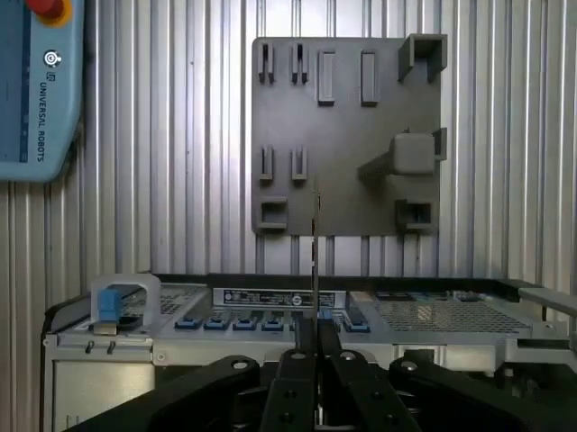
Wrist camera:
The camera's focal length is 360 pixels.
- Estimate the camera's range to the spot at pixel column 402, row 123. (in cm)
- 38.8cm.
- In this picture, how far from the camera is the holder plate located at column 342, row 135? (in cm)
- 38.8cm.
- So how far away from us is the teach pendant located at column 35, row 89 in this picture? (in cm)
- 35.5cm.
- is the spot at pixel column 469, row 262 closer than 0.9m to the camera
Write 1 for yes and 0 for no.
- 1
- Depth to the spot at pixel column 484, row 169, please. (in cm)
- 39.9cm.
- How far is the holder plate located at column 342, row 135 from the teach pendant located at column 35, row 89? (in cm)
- 31.9cm.
